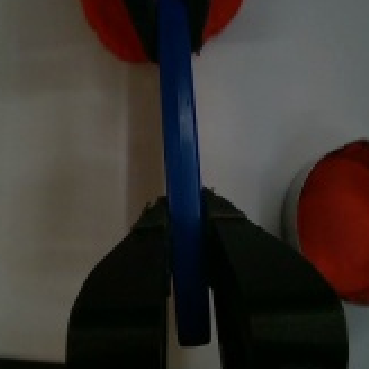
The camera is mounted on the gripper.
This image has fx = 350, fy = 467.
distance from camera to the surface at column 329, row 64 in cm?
20.4 centimeters
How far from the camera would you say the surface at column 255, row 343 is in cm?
7.4 centimeters
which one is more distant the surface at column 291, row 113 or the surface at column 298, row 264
the surface at column 291, row 113
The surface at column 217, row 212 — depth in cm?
11.8 centimeters
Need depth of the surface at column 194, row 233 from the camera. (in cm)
12.1 centimeters
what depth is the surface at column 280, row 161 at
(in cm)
20.2 centimeters
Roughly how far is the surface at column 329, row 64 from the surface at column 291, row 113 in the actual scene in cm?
3.1 centimeters
